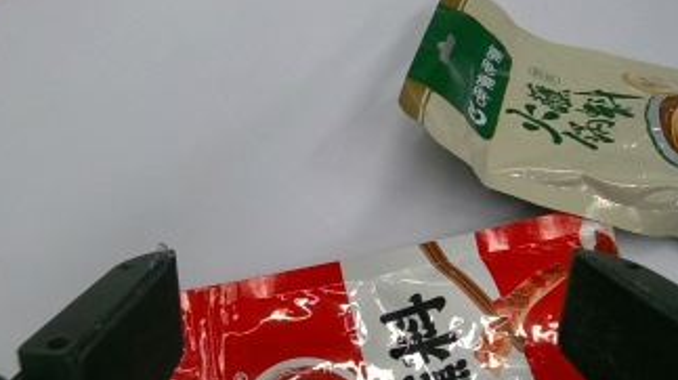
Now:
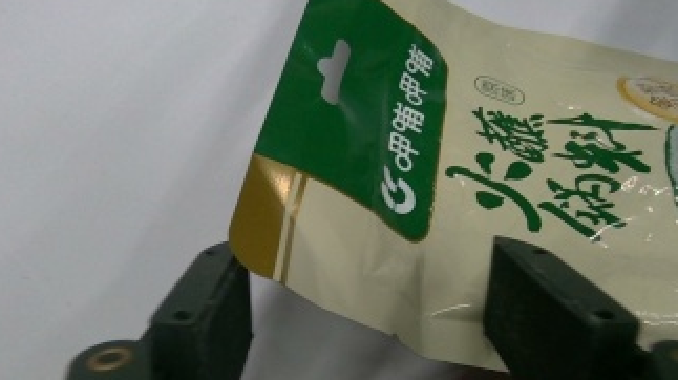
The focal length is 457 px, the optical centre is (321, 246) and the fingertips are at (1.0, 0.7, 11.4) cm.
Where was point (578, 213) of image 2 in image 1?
[586, 137]
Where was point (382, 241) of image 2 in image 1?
[467, 131]
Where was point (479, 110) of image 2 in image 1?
[530, 84]
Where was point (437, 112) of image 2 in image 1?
[503, 81]
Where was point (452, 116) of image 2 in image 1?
[512, 85]
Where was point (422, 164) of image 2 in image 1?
[492, 104]
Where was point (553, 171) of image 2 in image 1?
[573, 117]
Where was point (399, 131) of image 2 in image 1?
[480, 86]
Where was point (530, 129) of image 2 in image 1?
[561, 96]
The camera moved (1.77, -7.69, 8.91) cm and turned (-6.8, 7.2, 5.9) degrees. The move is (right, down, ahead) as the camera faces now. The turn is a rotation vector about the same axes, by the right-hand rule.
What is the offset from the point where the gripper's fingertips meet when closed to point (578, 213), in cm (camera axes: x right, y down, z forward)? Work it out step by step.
In image 1: (586, 137)
Lens distortion: small
Corrected for the turn = (586, 137) rotated by (6.8, -7.2, -5.9) degrees = (508, 63)
Parallax in y = 63 − 213 = -150 px
Pixels from centre = 63 − 246 = -183 px
Depth = (focal length × move down − pixels from centre × move ahead) / parallax = (457 × (-7.69) − (-183) × 8.91) / (-150) = (-3514.33 − (-1630.53)) / (-150) = -1883.8 / (-150) = 12.6 cm
Right of the camera = (x − centre x) × depth / focal length = (578 − 321) × 12.6 / 457 = 7.1 cm
Down from the camera = (y − centre y) × depth / focal length = (213 − 246) × 12.6 / 457 = -0.9 cm
Offset = (right, down, depth) − fingertips = (7.1, -0.9, 12.6) − (1.0, 0.7, 11.4) = (6.1, -1.6, 1.2) cm
If I closed now, would that point be between the fingertips? no
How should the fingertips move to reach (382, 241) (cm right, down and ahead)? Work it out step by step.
In image 1: (467, 131)
Lens distortion: small
Corrected for the turn = (467, 131) rotated by (6.8, -7.2, -5.9) degrees = (395, 64)
Parallax in y = 64 − 241 = -177 px
Pixels from centre = 64 − 246 = -182 px
Depth = (focal length × move down − pixels from centre × move ahead) / parallax = (457 × (-7.69) − (-182) × 8.91) / (-177) = (-3514.33 − (-1621.62)) / (-177) = -1892.71 / (-177) = 10.7 cm
Right of the camera = (x − centre x) × depth / focal length = (382 − 321) × 10.7 / 457 = 1.4 cm
Down from the camera = (y − centre y) × depth / focal length = (241 − 246) × 10.7 / 457 = -0.1 cm
Offset = (right, down, depth) − fingertips = (1.4, -0.1, 10.7) − (1.0, 0.7, 11.4) = (0.4, -0.8, -0.7) cm
If I closed now, would that point be between the fingertips? yes
